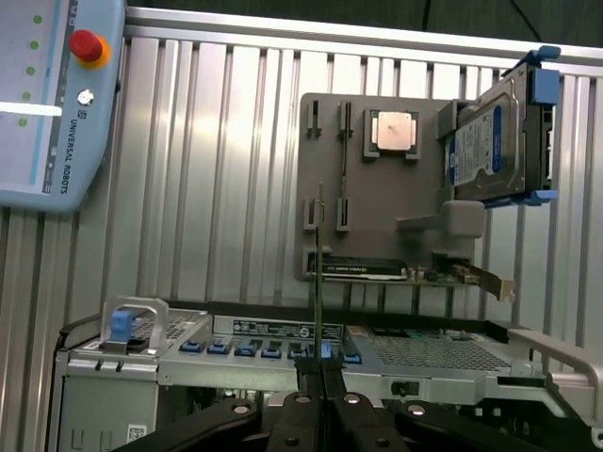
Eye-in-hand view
Depth comparison of the point at (x=581, y=43) and the point at (x=150, y=68): the farther is the point at (x=581, y=43).
Going straight from the point at (x=130, y=412) to the point at (x=283, y=50) covers 39.8 cm.
Looking through the camera, the point at (x=130, y=412) is about 25.8 cm away.
The range from the camera to the point at (x=59, y=106) is 38.9 cm.
